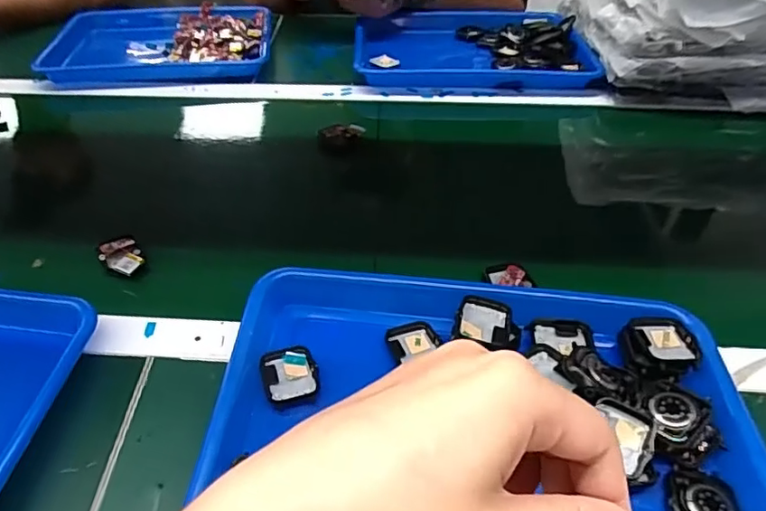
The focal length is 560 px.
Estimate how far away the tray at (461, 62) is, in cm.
81.9
